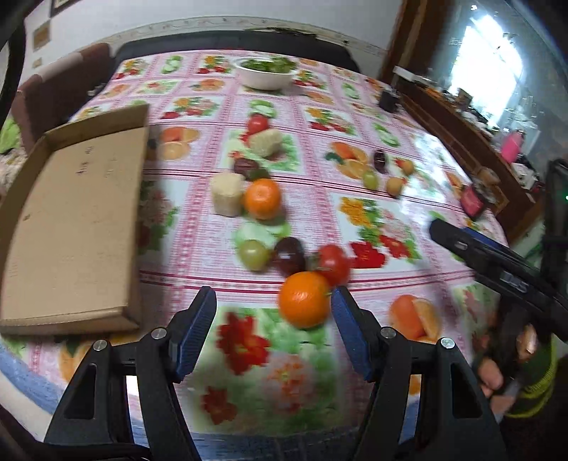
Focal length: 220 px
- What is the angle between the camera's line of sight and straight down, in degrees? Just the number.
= 38
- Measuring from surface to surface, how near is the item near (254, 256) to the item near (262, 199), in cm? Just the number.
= 2.7
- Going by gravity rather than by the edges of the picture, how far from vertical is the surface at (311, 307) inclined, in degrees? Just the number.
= 55
